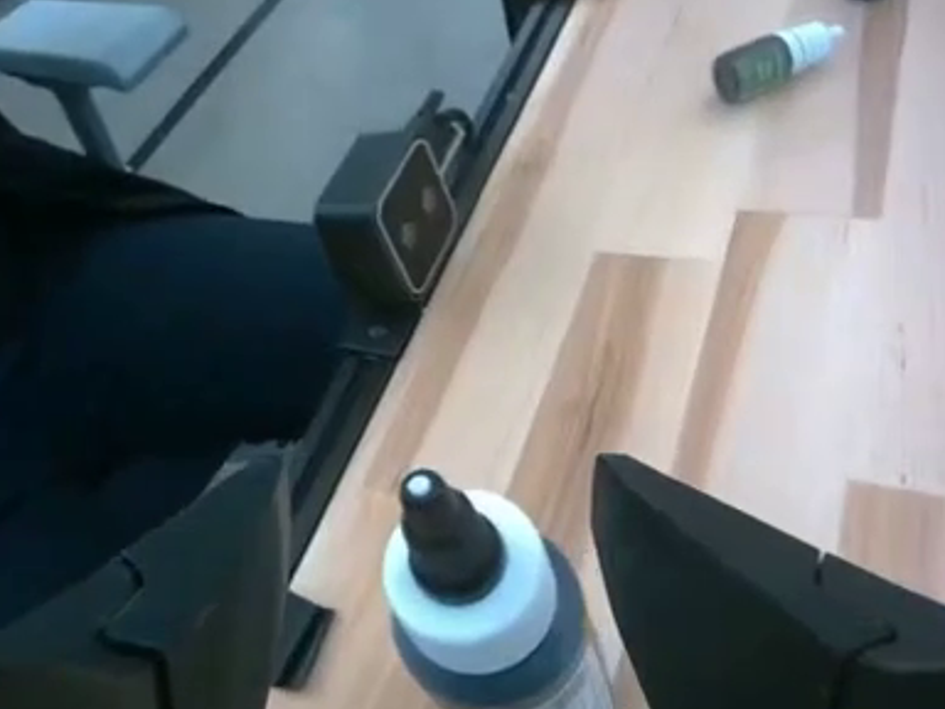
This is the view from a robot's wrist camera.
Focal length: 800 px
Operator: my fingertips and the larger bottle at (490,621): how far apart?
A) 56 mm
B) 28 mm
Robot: B)
